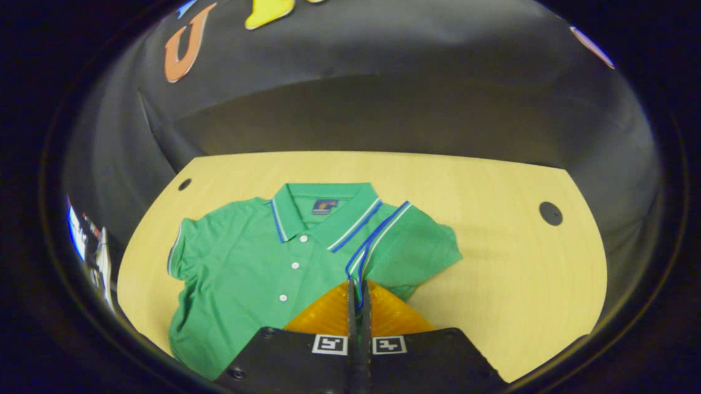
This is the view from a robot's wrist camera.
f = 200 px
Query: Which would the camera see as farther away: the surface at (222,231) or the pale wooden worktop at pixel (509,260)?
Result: The surface at (222,231).
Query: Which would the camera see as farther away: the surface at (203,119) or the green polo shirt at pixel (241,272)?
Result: The surface at (203,119).
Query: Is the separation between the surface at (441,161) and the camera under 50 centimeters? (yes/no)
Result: Yes.
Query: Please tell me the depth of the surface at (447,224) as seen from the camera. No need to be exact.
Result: 0.24 meters.
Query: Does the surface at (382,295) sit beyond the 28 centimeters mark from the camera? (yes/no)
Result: No.
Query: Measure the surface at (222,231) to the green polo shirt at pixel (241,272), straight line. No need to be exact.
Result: 0.10 meters.
